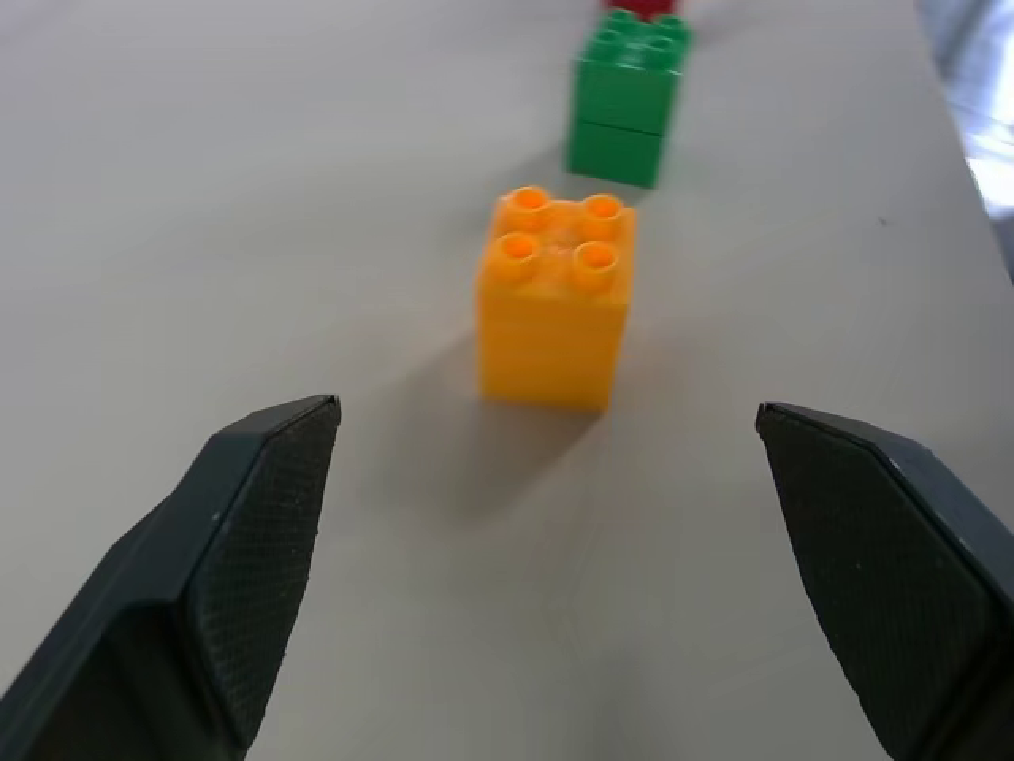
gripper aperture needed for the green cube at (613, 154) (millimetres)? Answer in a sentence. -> My estimate is 17 millimetres.
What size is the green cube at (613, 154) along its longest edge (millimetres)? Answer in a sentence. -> My estimate is 32 millimetres.
